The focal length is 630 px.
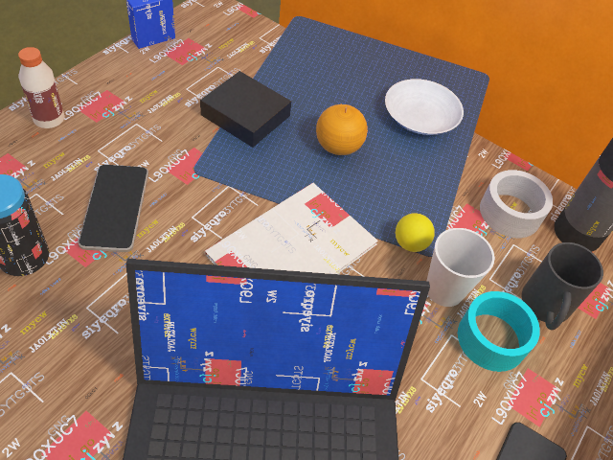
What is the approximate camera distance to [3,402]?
74.5 cm

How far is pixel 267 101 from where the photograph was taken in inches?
41.29

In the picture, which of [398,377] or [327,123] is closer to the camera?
[398,377]

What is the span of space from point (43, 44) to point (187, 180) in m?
1.79

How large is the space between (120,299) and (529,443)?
55.3 centimetres

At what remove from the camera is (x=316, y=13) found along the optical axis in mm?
1521

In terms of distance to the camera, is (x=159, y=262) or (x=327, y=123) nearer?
(x=159, y=262)

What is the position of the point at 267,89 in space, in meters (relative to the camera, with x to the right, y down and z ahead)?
(-0.066, -0.238, 1.066)

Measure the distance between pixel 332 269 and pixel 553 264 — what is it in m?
0.31

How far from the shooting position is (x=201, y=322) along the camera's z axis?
0.70 m

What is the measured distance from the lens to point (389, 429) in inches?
29.95

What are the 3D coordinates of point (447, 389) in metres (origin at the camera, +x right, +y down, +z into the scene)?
(0.182, 0.206, 0.813)

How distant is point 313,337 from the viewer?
2.342ft

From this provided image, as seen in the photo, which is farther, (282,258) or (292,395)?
(282,258)

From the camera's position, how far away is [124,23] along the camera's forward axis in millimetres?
2557

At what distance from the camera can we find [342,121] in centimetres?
98.2

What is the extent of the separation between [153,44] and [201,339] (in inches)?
26.22
